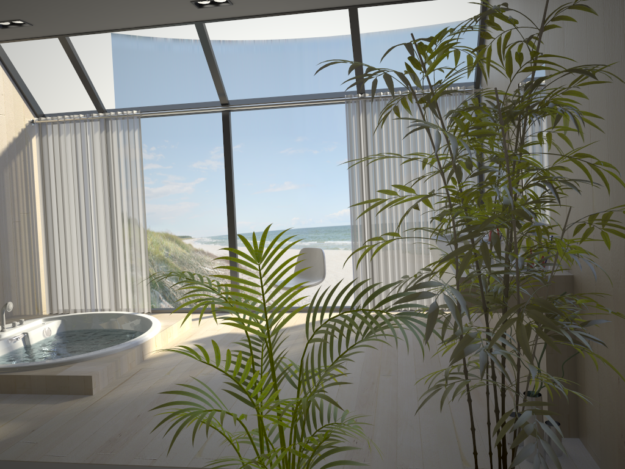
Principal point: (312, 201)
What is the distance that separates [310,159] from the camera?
15.7 meters

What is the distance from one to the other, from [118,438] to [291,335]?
6.45 ft

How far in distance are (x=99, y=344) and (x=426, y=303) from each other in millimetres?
2940

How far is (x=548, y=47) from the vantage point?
2779 mm

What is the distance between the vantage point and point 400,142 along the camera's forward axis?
5.07 m

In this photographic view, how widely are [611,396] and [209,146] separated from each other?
14052mm

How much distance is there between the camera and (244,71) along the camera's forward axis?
50.9ft

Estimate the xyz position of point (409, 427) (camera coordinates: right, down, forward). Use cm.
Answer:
(50, 115, 275)

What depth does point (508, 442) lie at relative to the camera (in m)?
2.53

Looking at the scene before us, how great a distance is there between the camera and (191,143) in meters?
15.2

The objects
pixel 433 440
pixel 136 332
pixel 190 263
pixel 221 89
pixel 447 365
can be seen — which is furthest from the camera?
pixel 190 263

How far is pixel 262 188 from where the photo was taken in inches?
616

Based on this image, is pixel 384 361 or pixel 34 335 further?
pixel 34 335

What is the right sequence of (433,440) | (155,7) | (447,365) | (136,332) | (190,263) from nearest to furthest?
1. (433,440)
2. (447,365)
3. (155,7)
4. (136,332)
5. (190,263)

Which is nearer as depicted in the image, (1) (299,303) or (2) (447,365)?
(2) (447,365)

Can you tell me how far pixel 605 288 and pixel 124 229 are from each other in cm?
459

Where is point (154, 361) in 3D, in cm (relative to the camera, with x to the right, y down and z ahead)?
(-117, 119, 402)

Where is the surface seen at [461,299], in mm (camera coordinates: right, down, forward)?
(358, 235, 1301)

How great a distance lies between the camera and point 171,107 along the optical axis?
5.55 m

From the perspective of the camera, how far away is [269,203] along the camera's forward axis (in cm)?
1569

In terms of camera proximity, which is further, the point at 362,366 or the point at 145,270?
the point at 145,270

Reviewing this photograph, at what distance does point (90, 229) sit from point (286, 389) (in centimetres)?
328

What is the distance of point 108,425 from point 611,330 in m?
2.52
